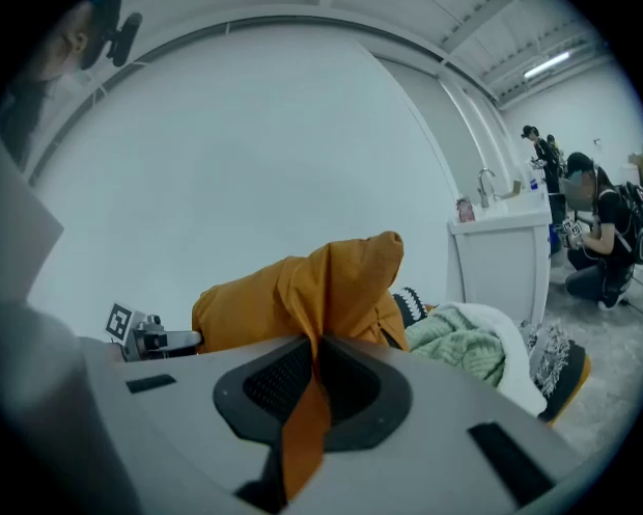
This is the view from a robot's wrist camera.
camera-to-point at column 191, row 150 distance (inches): 16.9
lens-to-point at column 312, row 243 distance (inches): 21.5
the point at column 382, row 212 observed depth (inches): 24.2
depth of the point at column 278, row 217 (inches): 20.4
the point at column 382, row 212–the point at column 277, row 138 distance (inches): 20.2
measured depth of the point at column 277, row 138 (inches): 20.1
the point at column 435, row 177 distance to camera (inches): 27.6
